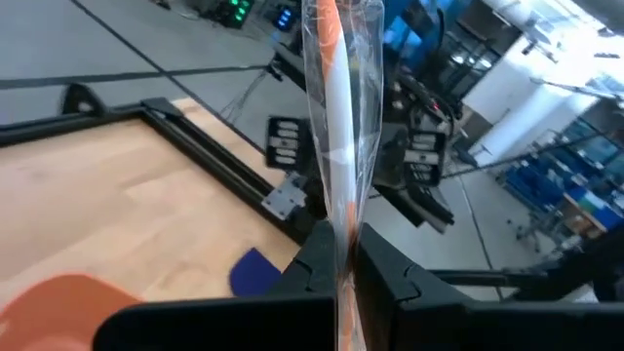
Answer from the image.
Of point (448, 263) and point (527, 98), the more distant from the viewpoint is point (527, 98).
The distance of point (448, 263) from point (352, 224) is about 3.21 metres.
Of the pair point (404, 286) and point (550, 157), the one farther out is point (550, 157).
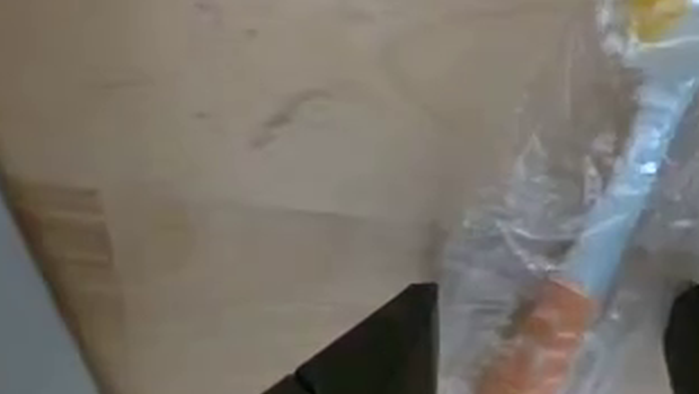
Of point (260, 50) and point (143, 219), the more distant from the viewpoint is point (143, 219).
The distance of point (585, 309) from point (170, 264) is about 0.07 metres.
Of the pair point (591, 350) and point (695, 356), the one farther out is point (591, 350).
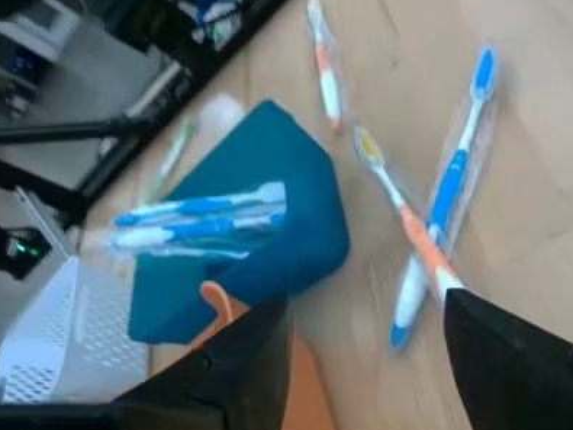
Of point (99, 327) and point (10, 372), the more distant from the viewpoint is point (10, 372).
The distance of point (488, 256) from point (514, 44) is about 0.14 metres.
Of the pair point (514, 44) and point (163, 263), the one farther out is point (163, 263).
